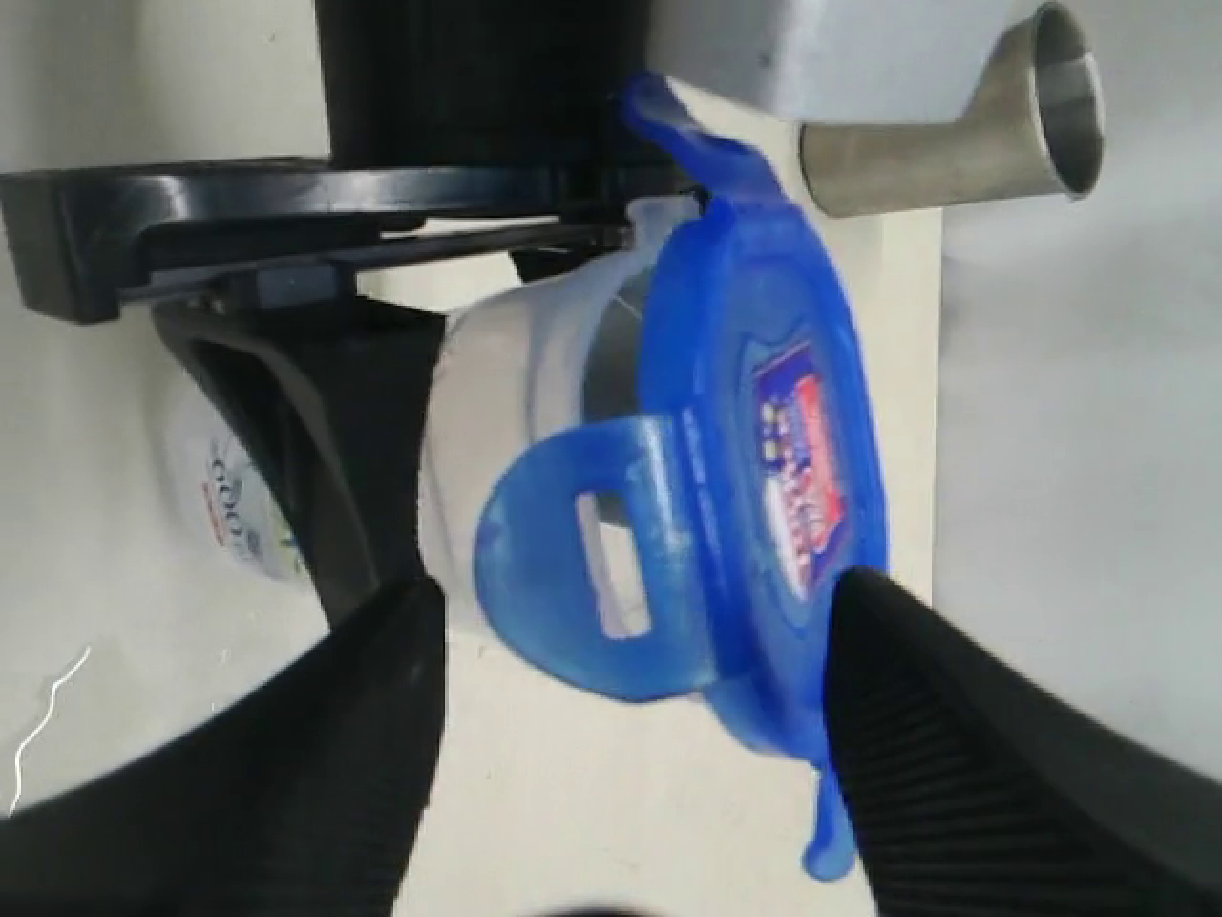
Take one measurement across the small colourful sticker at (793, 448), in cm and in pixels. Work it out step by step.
Actual size ≈ 3.3 cm
Edges: (776, 360), (818, 576)
Apparent size = √((818 - 776)² + (576 - 360)²) = 220 px
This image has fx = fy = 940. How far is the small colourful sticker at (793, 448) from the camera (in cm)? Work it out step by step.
Distance = focal length · actual size / apparent size = 940 · 3.3 / 220 = 14.1 cm
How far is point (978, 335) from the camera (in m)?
0.597
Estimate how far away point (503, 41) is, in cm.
15.5
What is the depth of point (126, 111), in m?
0.266
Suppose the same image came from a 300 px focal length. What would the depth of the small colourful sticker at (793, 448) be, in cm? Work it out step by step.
Distance = focal length · actual size / apparent size = 300 · 3.3 / 220 = 4.5 cm
